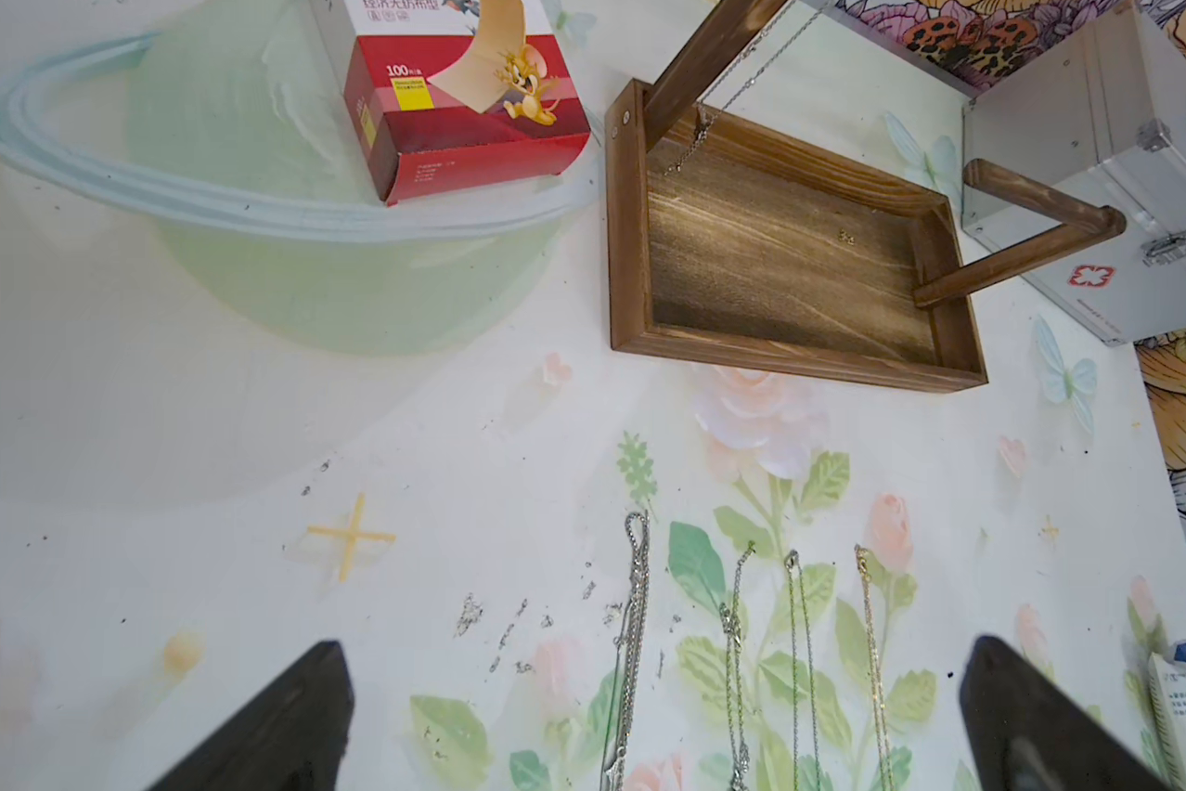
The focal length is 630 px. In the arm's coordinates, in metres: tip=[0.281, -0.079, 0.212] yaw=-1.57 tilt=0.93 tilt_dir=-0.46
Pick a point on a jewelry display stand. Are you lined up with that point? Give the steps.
Jewelry display stand: pixel (778, 258)
Going straight down, the gripper lands at: (411, 602)
Gap right in the picture ~ 0.222 m
Gap up in the picture ~ 0.203 m
Picture right, in the arm's axes = (cos(yaw), sin(yaw)) = (cos(-1.57), sin(-1.57)) = (0.001, -1.000)
Picture up, in the arm's axes = (-sin(yaw), cos(yaw)) = (1.000, 0.001)
Move = gap right * picture right + gap up * picture up = 0.222 * (0.001, -1.000) + 0.203 * (1.000, 0.001) = (0.203, -0.222) m
New position = tip + move = (0.281, -0.079) + (0.203, -0.222) = (0.484, -0.301) m
Distance to move = sqrt(0.203**2 + (-0.222)**2) = 0.301 m
Lined up (within 0.02 m)? 0.301 >= 0.02, so no
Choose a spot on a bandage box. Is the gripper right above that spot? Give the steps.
Bandage box: pixel (448, 46)
Going straight down, the gripper lands at: (411, 602)
Gap right in the picture ~ -0.018 m, after correcting for the viewing angle (in raw pixels, the point is right of the landing spot)
Gap up in the picture ~ 0.236 m
Picture right, in the arm's axes = (cos(yaw), sin(yaw)) = (cos(-1.57), sin(-1.57)) = (0.001, -1.000)
Picture up, in the arm's axes = (-sin(yaw), cos(yaw)) = (1.000, 0.001)
Move = gap right * picture right + gap up * picture up = -0.018 * (0.001, -1.000) + 0.236 * (1.000, 0.001) = (0.236, 0.018) m
New position = tip + move = (0.281, -0.079) + (0.236, 0.018) = (0.517, -0.061) m
Distance to move = sqrt(0.236**2 + 0.018**2) = 0.237 m
Lined up (within 0.02 m)? 0.237 >= 0.02, so no
